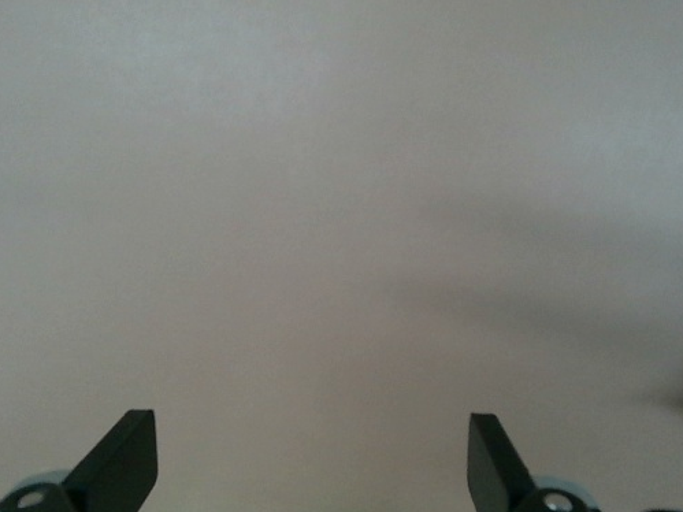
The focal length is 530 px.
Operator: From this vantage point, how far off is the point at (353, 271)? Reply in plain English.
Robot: About 0.598 m from the camera.
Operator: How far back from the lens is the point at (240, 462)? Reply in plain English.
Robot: 0.662 m or so.
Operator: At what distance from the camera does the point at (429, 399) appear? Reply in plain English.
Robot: Somewhere near 0.631 m.
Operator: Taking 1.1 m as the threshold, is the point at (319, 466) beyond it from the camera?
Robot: No
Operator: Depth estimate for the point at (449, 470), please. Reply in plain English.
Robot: Depth: 0.651 m.
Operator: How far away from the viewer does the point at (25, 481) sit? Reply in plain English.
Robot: The depth is 0.679 m.
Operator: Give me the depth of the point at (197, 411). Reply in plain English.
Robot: Approximately 0.647 m.
